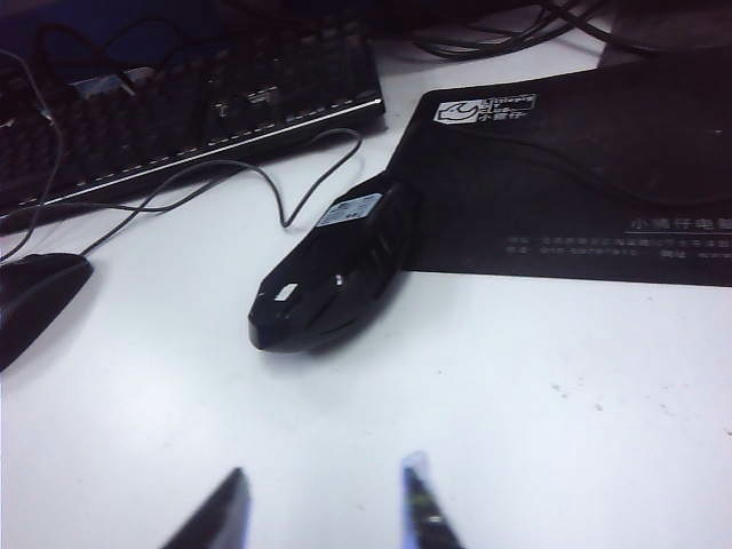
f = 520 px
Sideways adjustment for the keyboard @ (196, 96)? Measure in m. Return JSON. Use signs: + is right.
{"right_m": -0.150}

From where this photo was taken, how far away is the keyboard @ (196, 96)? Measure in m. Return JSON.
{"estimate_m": 0.446}

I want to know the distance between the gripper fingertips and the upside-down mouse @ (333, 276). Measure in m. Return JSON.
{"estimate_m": 0.140}

